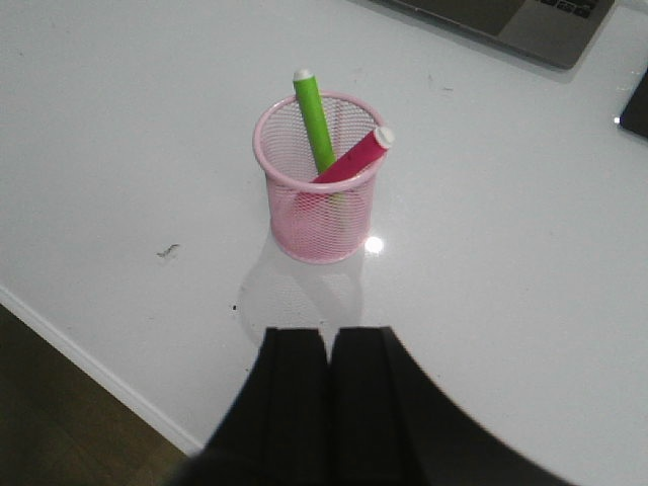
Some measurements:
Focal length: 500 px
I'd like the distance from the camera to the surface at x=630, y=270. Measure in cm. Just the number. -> 38.8
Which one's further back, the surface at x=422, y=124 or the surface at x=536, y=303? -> surface at x=422, y=124
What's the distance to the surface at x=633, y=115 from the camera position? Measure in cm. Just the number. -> 47.7
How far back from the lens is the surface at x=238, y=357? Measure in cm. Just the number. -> 35.0
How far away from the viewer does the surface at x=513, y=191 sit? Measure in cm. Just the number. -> 43.1
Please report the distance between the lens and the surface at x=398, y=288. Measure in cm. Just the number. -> 38.0
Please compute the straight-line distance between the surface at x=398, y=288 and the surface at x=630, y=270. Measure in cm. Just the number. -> 18.0
